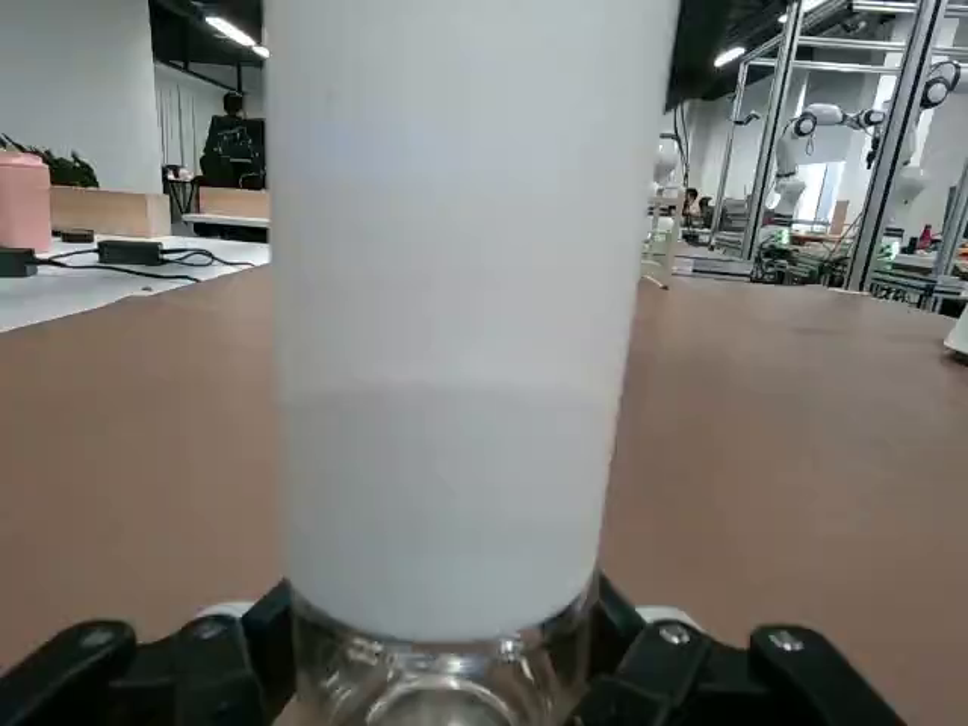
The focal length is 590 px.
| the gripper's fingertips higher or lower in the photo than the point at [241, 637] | higher |
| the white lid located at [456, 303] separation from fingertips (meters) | 0.096 |
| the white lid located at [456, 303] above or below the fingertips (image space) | above |
